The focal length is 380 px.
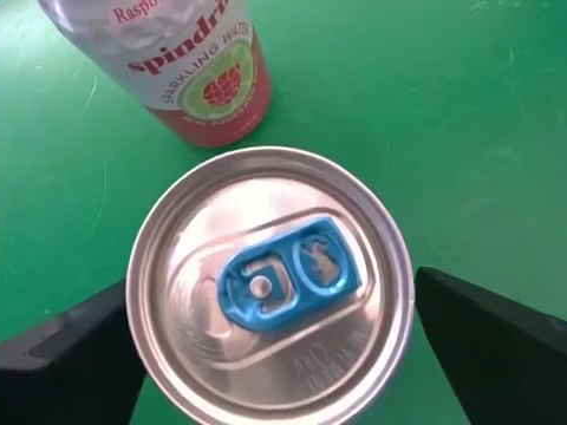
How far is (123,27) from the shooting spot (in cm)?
11.4

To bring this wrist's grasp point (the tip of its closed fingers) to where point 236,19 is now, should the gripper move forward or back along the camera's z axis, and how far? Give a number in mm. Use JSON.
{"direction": "forward", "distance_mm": 34}

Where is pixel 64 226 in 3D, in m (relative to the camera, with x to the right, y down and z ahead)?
(-0.134, 0.008, 0.224)

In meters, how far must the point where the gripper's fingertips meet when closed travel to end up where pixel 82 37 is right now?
0.102

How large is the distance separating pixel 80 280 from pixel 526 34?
0.921ft

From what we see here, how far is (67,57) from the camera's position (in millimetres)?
246

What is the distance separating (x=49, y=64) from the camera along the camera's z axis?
0.247m

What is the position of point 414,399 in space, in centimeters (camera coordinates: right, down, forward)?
(6.2, 9.0, 18.6)

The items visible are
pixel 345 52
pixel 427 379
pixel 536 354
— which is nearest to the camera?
pixel 536 354

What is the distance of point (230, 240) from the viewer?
8.2 cm

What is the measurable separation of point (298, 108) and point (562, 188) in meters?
0.139

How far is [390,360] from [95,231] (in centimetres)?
19.9

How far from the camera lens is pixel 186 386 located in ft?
0.240

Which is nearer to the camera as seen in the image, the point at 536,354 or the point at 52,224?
the point at 536,354

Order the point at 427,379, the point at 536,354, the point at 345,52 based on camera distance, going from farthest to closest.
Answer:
the point at 345,52 → the point at 427,379 → the point at 536,354

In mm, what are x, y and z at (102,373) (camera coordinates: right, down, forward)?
(-34, 30, 69)

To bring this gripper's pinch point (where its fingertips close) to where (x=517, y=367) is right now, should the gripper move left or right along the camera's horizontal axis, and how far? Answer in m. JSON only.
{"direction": "right", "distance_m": 0.041}

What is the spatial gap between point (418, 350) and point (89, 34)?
19.1 centimetres

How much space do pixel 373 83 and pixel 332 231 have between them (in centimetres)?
16.1

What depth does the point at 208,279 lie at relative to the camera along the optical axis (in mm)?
79

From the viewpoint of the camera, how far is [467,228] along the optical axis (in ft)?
0.647

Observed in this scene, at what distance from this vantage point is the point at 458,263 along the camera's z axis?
0.639 feet

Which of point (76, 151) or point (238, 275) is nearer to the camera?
point (238, 275)

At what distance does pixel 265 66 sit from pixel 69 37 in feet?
0.322

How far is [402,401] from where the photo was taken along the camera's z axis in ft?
0.612

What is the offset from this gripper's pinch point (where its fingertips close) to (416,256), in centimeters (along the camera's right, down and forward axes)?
(6.4, 0.2, 8.8)

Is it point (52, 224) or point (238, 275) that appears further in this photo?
point (52, 224)
